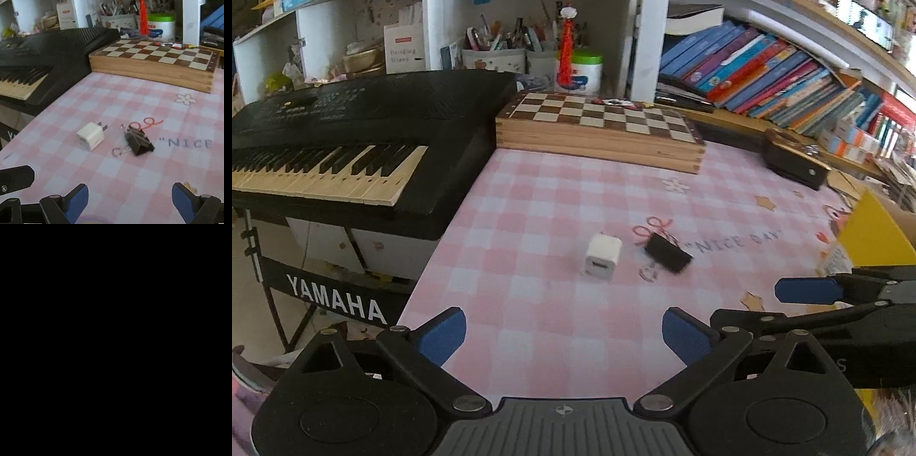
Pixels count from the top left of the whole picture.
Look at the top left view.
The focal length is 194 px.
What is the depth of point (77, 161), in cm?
25.4
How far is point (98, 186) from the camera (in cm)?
22.4
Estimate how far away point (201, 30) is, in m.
0.424
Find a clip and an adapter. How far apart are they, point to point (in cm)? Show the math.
Clip: pixel (139, 139), depth ≈ 25.3 cm
Adapter: pixel (91, 136), depth ≈ 25.2 cm
Gap in the image plane ≈ 6.5 cm
Depth gap = 25.3 − 25.2 = 0.1 cm
Straight-line distance = √(gap in the image plane² + depth gap²) = √(6.5² + 0.1²) = 6.5 cm
